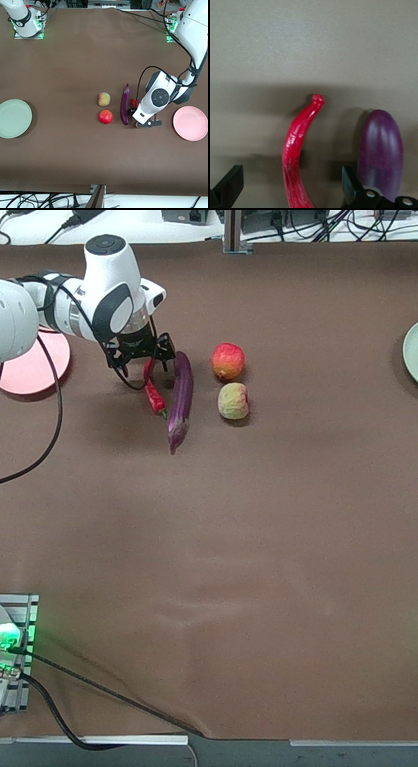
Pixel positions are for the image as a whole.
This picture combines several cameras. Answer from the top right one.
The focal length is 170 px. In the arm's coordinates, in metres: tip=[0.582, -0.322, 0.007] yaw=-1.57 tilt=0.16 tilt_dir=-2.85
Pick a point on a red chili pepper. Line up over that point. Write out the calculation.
Red chili pepper: pixel (298, 143)
Spot straight below the gripper: (292, 169)
Offset right in the image ≈ 0.006 m
Offset up in the image ≈ 0.027 m
Image right, in the arm's axes = (cos(yaw), sin(yaw)) = (cos(-1.57), sin(-1.57)) = (0.001, -1.000)
Image up, in the arm's axes = (-sin(yaw), cos(yaw)) = (1.000, 0.001)
Move = offset right × image right + offset up × image up = 0.006 × (0.001, -1.000) + 0.027 × (1.000, 0.001) = (0.027, -0.006) m
New position = tip + move = (0.582, -0.322) + (0.027, -0.006) = (0.609, -0.328) m
Length of the move = √(0.027² + (-0.006)²) = 0.028 m
Lined up to begin with (within 0.02 m)? 0.028 ≥ 0.02, so no
